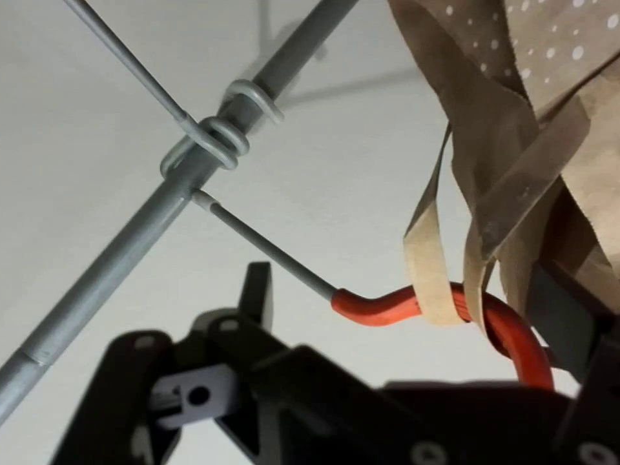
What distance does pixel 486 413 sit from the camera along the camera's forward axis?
0.089 metres

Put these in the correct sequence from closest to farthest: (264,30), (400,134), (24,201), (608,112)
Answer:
(608,112) < (24,201) < (264,30) < (400,134)

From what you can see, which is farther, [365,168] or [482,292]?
[365,168]

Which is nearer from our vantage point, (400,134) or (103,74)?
(103,74)

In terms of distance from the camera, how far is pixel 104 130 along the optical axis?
52.2 cm

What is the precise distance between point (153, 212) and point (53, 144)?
0.196m

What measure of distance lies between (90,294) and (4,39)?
0.319m

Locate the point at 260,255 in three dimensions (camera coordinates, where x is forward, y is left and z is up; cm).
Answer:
(57.1, 5.9, -2.8)

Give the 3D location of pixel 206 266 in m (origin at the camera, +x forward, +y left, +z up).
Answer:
(0.549, 0.119, -0.039)

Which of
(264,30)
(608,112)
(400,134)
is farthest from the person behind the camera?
(400,134)

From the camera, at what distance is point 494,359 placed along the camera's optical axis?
695 mm

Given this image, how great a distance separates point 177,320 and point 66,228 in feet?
0.500

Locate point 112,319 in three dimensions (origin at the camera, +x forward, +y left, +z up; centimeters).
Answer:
(51.2, 21.2, -9.4)

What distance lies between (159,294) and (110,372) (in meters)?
0.452

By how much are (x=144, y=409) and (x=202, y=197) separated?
315 mm

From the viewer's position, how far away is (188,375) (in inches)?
4.36

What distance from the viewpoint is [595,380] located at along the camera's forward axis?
0.089 metres

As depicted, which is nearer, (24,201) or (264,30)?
(24,201)

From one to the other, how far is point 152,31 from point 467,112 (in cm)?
44.7

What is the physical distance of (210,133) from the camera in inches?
16.33

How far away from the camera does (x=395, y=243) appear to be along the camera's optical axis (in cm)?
64.5

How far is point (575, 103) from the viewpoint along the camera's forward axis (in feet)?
0.662

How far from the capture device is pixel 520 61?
0.187m
